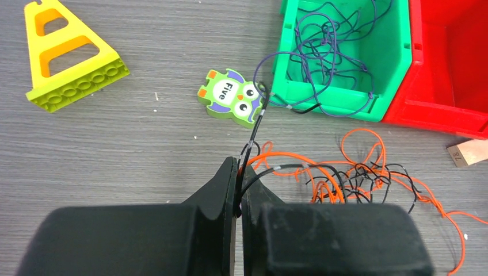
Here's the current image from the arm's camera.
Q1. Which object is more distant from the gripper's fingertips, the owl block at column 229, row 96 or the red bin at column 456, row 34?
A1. The red bin

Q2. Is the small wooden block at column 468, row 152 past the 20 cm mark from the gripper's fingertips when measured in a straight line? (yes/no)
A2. Yes

